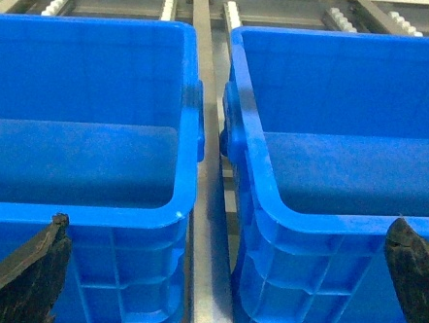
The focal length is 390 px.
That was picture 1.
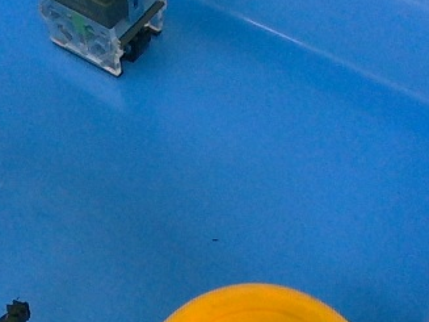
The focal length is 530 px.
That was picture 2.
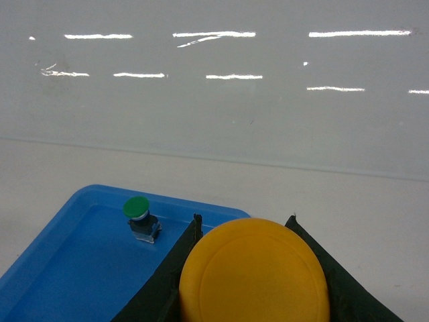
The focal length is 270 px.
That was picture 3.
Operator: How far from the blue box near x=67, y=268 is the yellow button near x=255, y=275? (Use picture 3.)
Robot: 43.0 cm
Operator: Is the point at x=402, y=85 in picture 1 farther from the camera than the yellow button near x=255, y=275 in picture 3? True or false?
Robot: true
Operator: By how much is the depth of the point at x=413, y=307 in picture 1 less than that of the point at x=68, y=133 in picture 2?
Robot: 9.0 cm
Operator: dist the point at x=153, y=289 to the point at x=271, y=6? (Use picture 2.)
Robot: 11.6 cm
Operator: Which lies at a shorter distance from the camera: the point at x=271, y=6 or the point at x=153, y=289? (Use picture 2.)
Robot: the point at x=153, y=289
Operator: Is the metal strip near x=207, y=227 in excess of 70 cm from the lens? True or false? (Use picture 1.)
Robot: false
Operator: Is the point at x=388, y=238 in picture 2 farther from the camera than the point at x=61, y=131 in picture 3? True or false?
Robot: false
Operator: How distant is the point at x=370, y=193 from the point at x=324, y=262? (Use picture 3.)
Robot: 45.2 cm
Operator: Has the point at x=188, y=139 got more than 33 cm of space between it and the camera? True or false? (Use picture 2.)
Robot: false
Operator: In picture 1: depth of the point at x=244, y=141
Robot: 32.8 cm
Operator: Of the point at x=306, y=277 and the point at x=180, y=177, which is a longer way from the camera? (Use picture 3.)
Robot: the point at x=180, y=177
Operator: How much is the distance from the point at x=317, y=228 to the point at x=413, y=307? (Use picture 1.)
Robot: 14.9 cm
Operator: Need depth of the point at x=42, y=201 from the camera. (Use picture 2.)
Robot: 16.9 cm
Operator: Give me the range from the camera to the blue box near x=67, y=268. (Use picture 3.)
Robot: 40.6 cm
